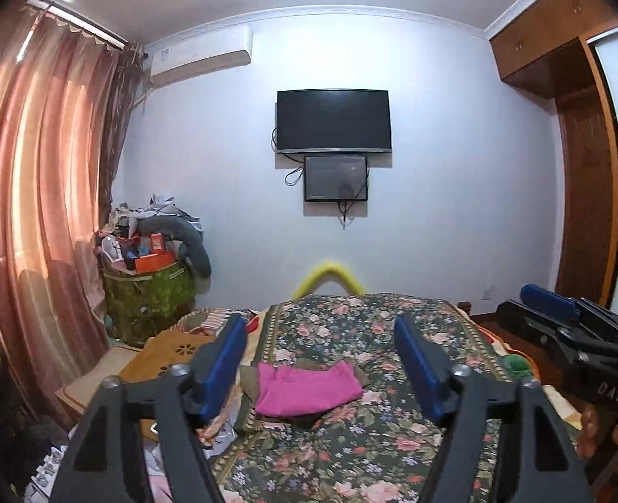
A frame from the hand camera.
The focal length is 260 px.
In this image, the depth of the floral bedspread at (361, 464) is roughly 0.30m.
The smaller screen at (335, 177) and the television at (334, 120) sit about 0.37m from each other.
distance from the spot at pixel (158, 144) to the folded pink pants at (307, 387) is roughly 1.96m
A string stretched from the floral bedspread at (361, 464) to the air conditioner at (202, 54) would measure 2.19m.
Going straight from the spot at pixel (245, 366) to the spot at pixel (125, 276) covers 1.22m.
